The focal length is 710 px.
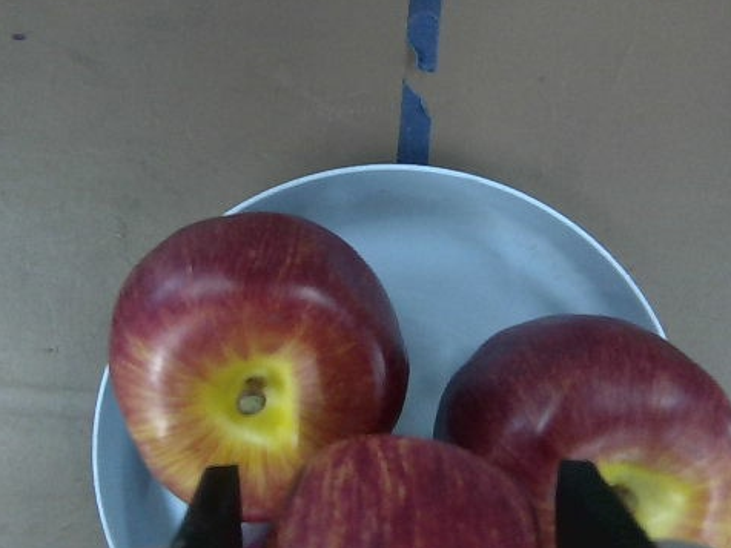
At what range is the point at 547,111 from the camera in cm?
22.3

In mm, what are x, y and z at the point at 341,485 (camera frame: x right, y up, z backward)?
(-4, -39, -132)

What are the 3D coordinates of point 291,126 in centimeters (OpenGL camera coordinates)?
(-2.3, 4.6, -22.2)

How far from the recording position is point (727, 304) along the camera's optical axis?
234 mm

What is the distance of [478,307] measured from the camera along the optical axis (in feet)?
0.745

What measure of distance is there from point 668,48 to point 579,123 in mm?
36

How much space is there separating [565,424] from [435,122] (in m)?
0.101

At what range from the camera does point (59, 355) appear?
0.232 m

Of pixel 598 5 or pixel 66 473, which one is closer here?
pixel 598 5

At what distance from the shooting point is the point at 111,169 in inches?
8.78

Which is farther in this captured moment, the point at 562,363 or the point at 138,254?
the point at 138,254

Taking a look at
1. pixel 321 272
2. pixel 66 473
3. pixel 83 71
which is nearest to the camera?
pixel 321 272

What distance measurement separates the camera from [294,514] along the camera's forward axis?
13.3 cm

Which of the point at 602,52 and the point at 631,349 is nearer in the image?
the point at 631,349

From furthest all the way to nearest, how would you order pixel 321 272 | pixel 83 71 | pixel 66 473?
pixel 66 473, pixel 83 71, pixel 321 272

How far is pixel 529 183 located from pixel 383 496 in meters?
0.128

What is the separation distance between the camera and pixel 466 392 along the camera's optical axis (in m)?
0.192

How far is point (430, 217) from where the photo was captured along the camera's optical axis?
215 mm

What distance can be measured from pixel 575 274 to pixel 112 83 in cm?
15.4

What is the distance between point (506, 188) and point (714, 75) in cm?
8.0

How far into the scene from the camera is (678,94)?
0.732ft

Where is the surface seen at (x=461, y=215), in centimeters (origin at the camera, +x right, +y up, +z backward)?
(2.9, 1.7, -21.3)

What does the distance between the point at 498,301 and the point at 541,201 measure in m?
0.035
